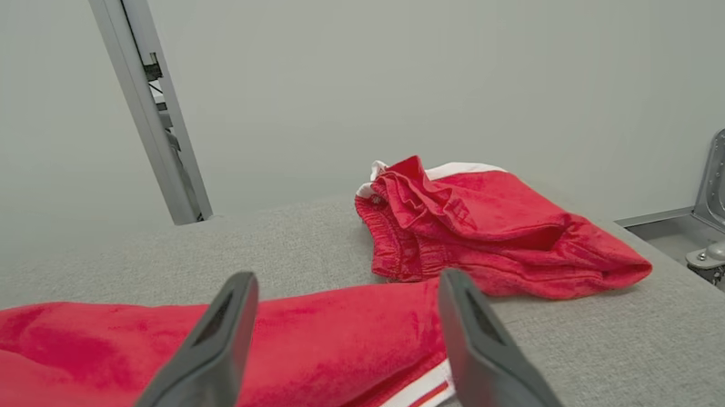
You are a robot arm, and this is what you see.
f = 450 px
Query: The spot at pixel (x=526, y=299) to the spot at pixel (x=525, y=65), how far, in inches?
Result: 21.8 inches
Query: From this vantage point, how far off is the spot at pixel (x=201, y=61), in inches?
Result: 24.6 inches
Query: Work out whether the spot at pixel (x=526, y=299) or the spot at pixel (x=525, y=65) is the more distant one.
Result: the spot at pixel (x=525, y=65)
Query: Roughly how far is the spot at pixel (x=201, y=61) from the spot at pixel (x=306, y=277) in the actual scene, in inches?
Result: 17.4 inches
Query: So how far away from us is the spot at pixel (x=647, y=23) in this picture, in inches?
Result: 29.5 inches
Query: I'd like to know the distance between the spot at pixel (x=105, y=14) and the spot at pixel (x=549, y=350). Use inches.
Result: 25.2 inches
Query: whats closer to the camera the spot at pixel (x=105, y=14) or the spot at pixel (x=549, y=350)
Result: the spot at pixel (x=549, y=350)
